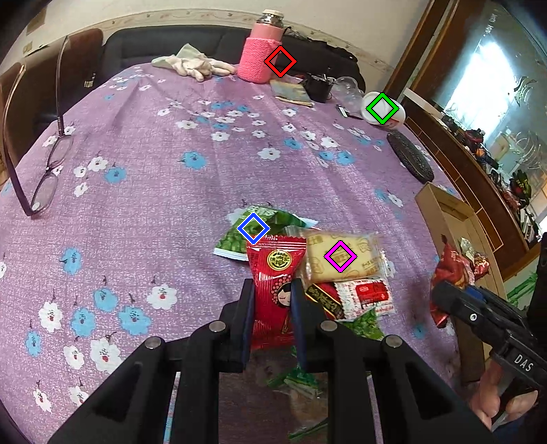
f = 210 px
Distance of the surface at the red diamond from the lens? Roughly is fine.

around 108 cm

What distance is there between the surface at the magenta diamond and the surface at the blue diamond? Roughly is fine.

around 7 cm

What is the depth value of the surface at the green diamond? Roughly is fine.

around 40 cm

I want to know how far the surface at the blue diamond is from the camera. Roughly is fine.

around 14 cm

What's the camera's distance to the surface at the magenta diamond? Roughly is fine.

around 15 cm

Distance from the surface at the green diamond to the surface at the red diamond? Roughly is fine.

around 104 cm

